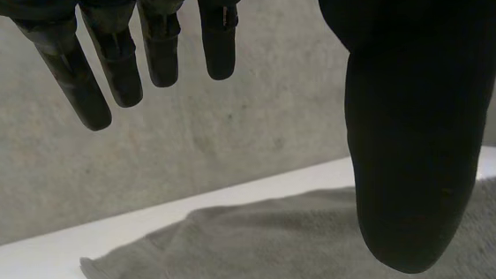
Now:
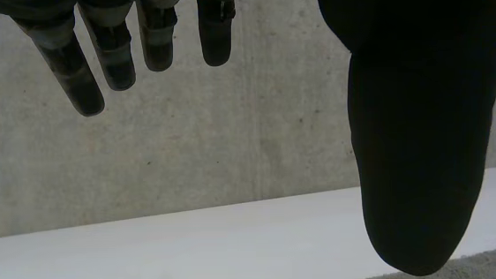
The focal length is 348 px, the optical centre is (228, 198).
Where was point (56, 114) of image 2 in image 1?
out of view
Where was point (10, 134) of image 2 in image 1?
out of view
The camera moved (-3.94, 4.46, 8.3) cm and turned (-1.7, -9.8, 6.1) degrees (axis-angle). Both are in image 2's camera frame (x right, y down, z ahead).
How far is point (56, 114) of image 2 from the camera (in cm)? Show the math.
In image 1: out of view, so can't triangulate
Depth ≈ 56.2 cm
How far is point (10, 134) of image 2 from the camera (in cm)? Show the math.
In image 1: out of view, so can't triangulate
Depth ≈ 55.2 cm
